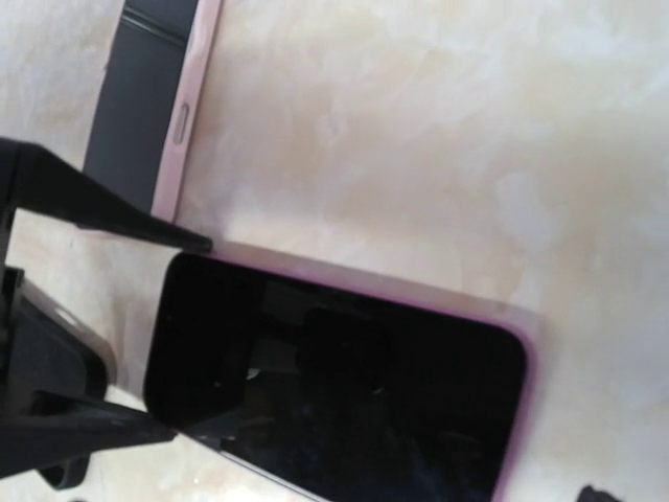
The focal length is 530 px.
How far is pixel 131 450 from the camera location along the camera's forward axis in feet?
0.741

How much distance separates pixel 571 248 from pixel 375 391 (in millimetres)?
73

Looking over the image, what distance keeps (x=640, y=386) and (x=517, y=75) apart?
0.100 meters

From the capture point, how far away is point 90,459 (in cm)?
24.2

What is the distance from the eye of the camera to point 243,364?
0.192 m

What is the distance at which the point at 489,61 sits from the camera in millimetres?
165

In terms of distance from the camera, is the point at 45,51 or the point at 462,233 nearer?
the point at 462,233

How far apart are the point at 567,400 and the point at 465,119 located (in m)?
0.091

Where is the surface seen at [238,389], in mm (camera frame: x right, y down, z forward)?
(-33, 51, 191)

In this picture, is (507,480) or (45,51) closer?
(507,480)

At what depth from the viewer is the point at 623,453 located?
126 mm

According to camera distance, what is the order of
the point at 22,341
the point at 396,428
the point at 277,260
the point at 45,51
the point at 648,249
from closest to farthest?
the point at 648,249 < the point at 396,428 < the point at 277,260 < the point at 22,341 < the point at 45,51

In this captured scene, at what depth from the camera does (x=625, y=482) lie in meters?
0.125

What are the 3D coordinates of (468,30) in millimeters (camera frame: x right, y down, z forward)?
(48, -75, 171)

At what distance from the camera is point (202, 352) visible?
0.665ft

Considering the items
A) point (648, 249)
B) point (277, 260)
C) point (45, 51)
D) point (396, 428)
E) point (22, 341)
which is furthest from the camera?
point (45, 51)

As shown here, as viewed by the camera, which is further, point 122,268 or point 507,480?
point 122,268

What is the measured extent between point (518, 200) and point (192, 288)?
0.420 feet

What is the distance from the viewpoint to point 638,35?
14.0 cm

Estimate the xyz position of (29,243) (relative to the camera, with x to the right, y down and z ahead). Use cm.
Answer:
(-18.7, -0.5, 30.6)

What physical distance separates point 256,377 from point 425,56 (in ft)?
0.421

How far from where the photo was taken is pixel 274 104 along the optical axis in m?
0.212

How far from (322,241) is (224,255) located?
0.154 feet
